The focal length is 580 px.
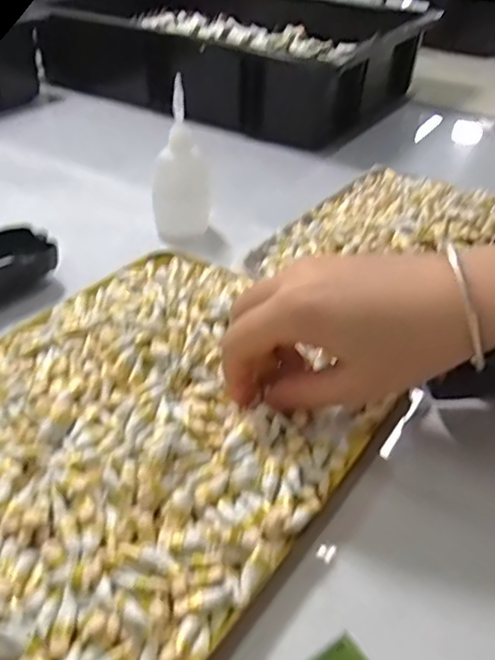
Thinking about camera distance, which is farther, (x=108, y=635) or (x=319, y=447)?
(x=319, y=447)

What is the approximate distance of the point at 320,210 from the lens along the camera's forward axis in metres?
0.459

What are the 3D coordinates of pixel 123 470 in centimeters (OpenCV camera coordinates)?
(-5.2, 5.9, 24.3)

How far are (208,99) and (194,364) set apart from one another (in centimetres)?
40.3

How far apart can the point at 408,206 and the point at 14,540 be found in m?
0.349

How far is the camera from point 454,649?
218mm

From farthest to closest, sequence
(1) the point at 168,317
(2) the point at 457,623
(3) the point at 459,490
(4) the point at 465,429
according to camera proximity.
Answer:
(1) the point at 168,317, (4) the point at 465,429, (3) the point at 459,490, (2) the point at 457,623

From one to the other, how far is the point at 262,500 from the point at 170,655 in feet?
0.225

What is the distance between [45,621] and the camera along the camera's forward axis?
201mm

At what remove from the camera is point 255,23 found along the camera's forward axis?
2.640 ft

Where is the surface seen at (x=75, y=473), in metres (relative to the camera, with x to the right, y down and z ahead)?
(-0.073, 0.061, 0.243)

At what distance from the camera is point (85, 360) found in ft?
0.972

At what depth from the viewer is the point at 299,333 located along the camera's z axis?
0.250 metres

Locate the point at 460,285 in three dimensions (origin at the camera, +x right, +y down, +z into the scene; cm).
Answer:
(8.5, -1.8, 23.4)

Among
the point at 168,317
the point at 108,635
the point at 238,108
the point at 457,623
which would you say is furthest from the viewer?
the point at 238,108

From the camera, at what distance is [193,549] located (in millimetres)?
223

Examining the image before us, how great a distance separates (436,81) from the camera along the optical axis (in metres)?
0.849

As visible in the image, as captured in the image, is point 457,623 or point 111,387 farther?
point 111,387

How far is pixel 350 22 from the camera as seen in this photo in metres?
0.752

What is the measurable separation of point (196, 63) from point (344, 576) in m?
0.524

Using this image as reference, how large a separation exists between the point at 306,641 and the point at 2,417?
0.166 m

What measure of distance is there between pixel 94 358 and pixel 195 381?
5.3 centimetres
